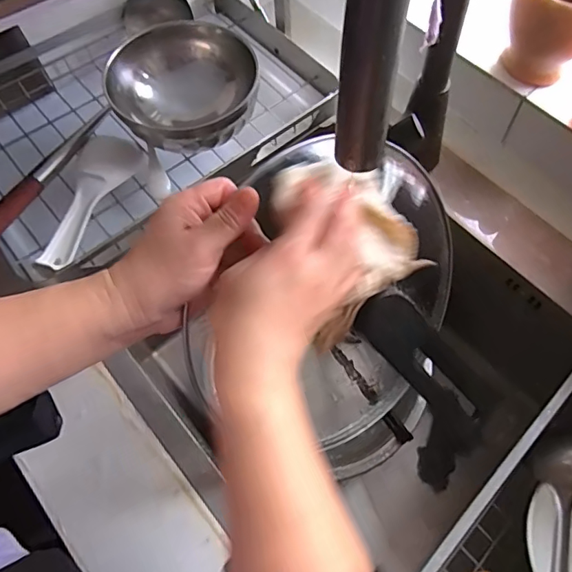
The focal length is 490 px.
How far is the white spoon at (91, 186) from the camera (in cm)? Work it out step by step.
Opposite edges: (126, 139), (35, 263)
True size parallel to the image plane ≈ 15.5 cm
Size in pixels = √((126 - 35)² + (263 - 139)²) = 154 px
Distance from the camera = focal length × true size / size in pixels = 490 × 15.5 / 154 = 49.3 cm
